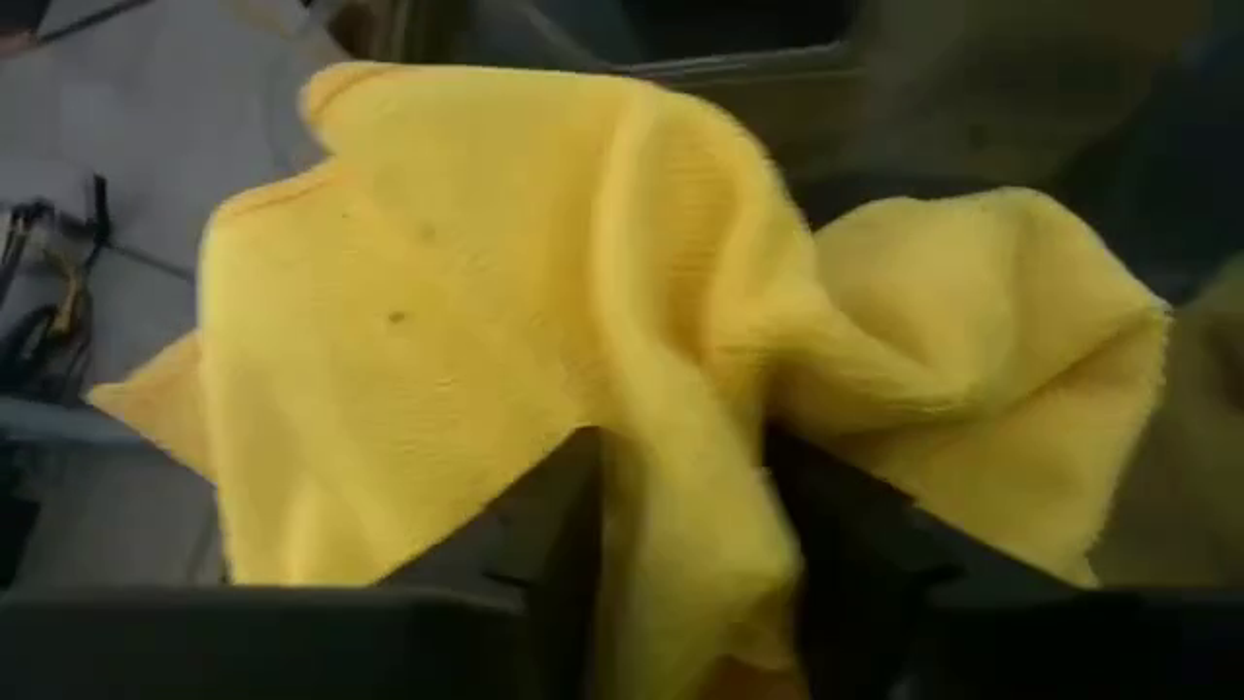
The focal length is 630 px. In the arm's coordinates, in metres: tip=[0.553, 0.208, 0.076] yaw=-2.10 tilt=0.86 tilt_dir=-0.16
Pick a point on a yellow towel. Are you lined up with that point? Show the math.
Yellow towel: pixel (584, 292)
Going straight down, the gripper lands at: (685, 465)
Offset right in the picture ≈ -0.008 m
Offset up in the picture ≈ 0.022 m
Picture right, in the arm's axes = (cos(yaw), sin(yaw)) = (cos(-2.10), sin(-2.10)) = (-0.505, -0.863)
Picture up, in the arm's axes = (-sin(yaw), cos(yaw)) = (0.863, -0.505)
Move = offset right · picture right + offset up · picture up = -0.008 · (-0.505, -0.863) + 0.022 · (0.863, -0.505) = (0.023, -0.004) m
New position = tip + move = (0.553, 0.208) + (0.023, -0.004) = (0.576, 0.204) m
Distance to move = √(0.023² + (-0.004)²) = 0.023 m
Lined up (within 0.02 m)? 0.023 ≥ 0.02, so no
